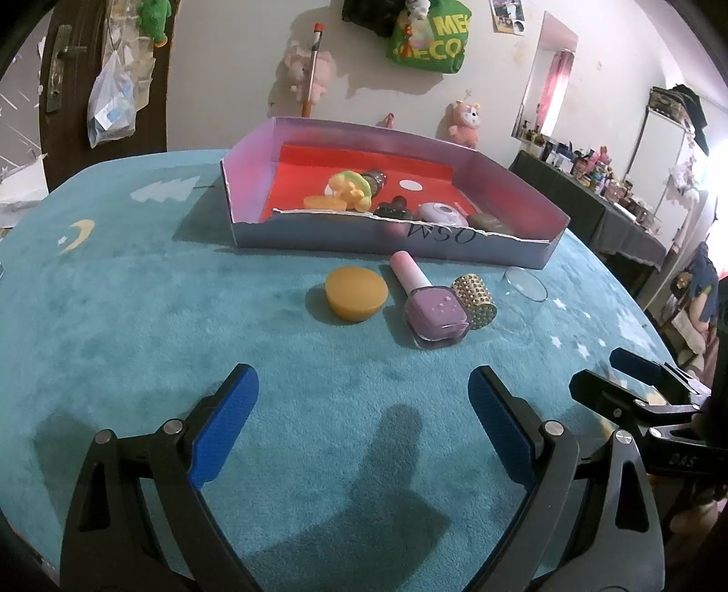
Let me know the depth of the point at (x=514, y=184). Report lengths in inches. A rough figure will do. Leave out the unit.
12
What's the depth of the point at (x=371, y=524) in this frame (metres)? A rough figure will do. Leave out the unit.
0.08
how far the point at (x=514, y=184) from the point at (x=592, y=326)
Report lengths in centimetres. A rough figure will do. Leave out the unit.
20
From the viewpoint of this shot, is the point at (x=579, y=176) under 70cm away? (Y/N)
N
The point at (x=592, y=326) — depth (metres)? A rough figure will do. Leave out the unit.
0.21
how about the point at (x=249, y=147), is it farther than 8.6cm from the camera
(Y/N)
Y
